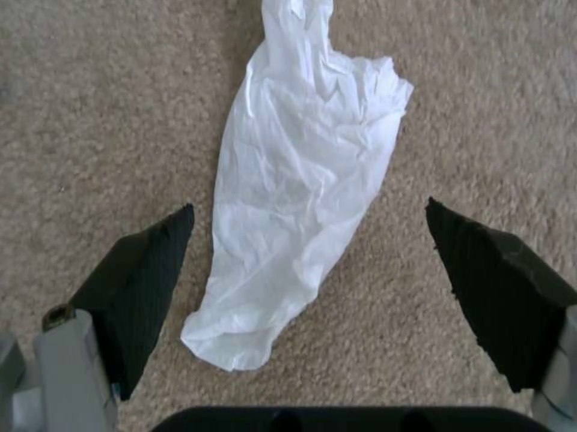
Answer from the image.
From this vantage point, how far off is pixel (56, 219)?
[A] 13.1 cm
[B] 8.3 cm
[A]
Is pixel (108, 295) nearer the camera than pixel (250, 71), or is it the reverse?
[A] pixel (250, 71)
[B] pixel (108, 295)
[B]
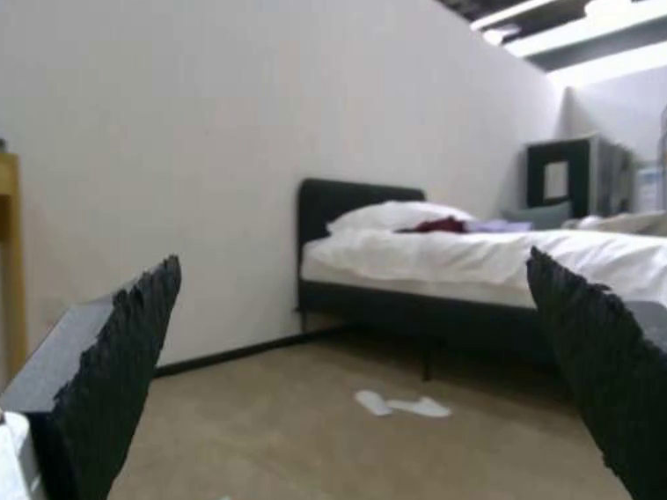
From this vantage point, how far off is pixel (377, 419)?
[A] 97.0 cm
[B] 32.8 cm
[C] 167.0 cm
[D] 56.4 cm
[C]
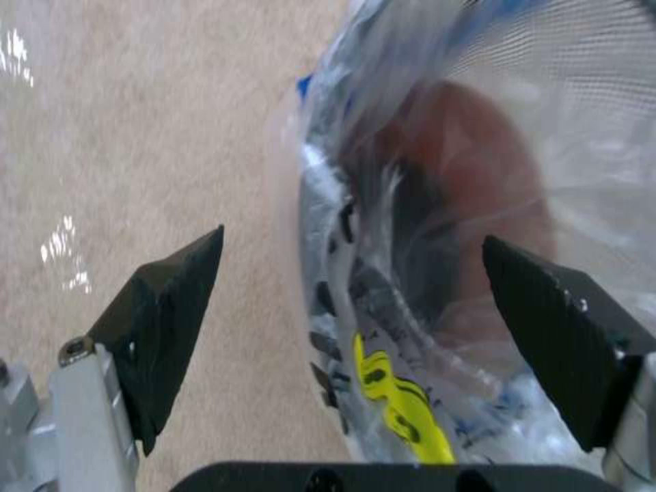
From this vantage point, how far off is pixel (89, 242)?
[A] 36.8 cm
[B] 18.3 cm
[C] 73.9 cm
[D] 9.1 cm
[A]
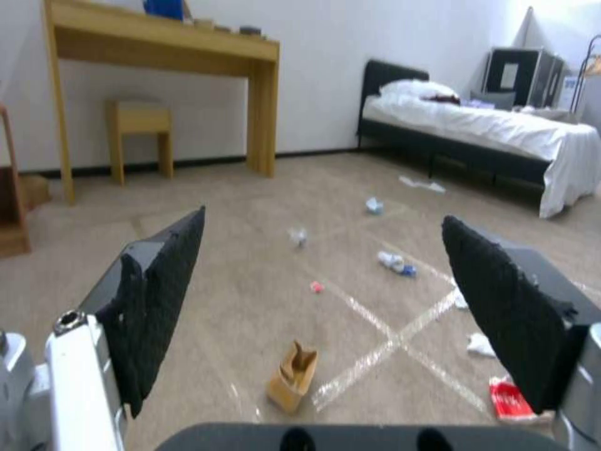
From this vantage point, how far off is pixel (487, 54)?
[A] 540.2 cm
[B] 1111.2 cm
[A]
